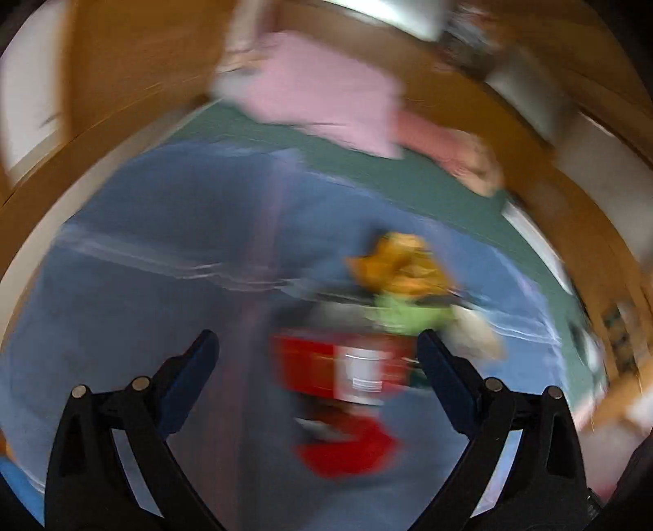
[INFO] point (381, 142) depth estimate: 26 inches
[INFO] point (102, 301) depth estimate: 8 inches
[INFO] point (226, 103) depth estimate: 24 inches
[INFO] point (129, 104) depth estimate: 12 inches
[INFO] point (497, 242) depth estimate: 25 inches
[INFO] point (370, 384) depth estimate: 7 inches
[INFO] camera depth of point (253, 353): 9 inches
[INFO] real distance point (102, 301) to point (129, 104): 15 inches
